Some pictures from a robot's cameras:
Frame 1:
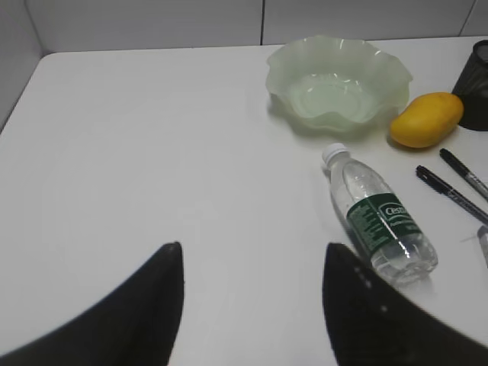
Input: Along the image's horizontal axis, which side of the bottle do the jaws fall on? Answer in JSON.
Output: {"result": "left"}
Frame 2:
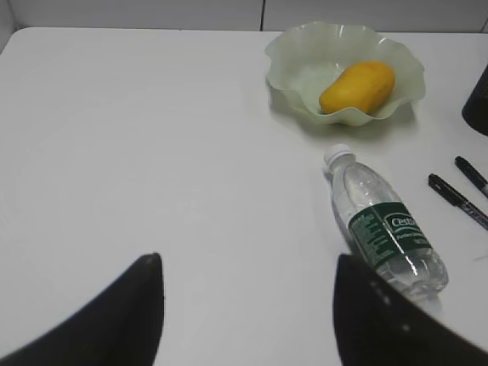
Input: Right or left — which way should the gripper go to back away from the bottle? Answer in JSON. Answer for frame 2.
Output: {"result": "left"}
